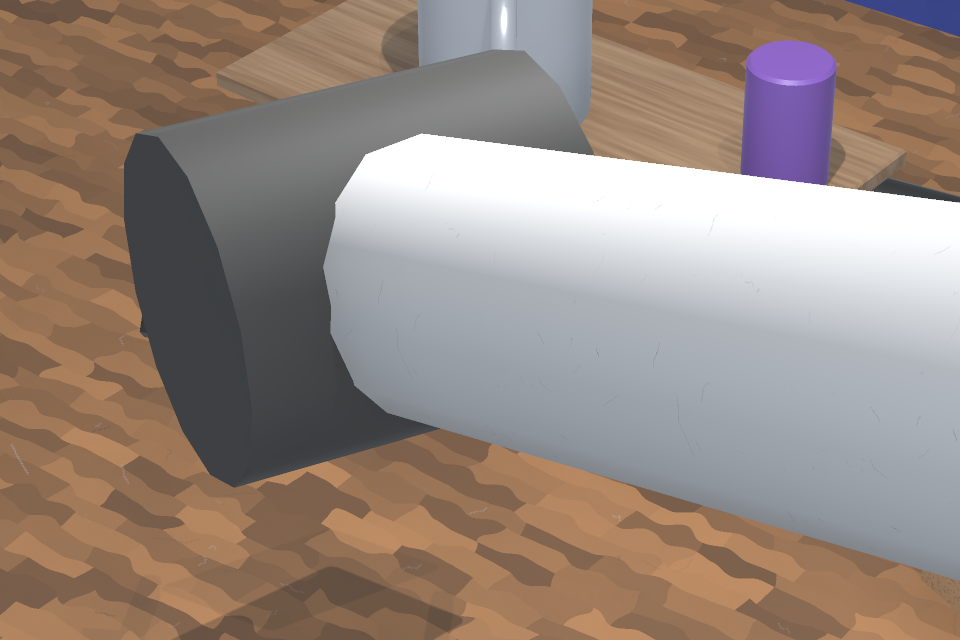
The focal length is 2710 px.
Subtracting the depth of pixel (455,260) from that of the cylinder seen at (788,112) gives 44.4 cm.
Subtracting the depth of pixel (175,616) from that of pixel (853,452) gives -54.9 cm.
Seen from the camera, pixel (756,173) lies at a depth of 101.2 cm.
